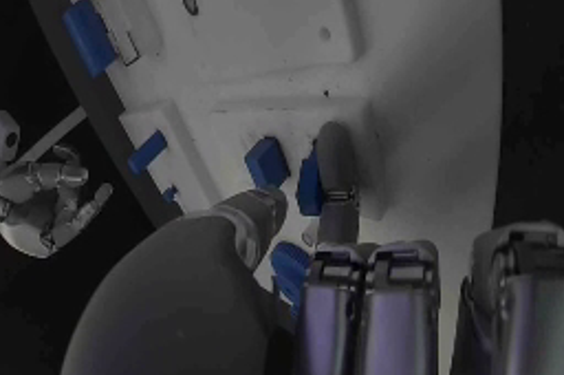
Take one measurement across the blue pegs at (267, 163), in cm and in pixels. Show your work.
Actual size ≈ 2.1 cm
Edge pixels: (249, 172), (285, 156)
Size in pixels = √((285 − 249)² + (172 − 156)²) = 39 px
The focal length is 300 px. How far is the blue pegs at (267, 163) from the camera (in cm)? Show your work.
Depth = focal length × actual size ÷ size in pixels = 300 × 2.1 ÷ 39 = 16.2 cm
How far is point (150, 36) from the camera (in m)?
0.186
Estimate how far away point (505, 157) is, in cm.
9.4
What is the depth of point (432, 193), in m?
0.123
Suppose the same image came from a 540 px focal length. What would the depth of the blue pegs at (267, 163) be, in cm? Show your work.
Depth = focal length × actual size ÷ size in pixels = 540 × 2.1 ÷ 39 = 29.1 cm
